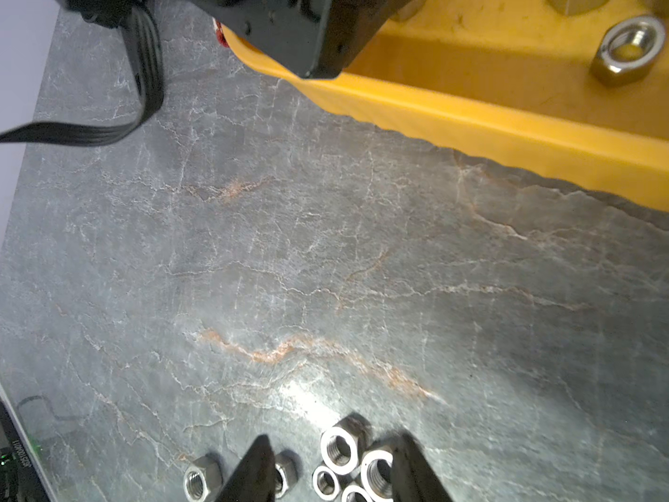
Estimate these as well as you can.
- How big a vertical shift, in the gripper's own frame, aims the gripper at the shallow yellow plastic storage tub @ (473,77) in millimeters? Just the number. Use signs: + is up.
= 99
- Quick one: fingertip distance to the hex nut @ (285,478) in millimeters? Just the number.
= 104
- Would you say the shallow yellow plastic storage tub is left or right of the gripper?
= right
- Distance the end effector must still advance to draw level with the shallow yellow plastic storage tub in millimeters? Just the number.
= 109
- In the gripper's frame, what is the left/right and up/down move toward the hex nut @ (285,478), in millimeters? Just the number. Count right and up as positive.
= -26, -87
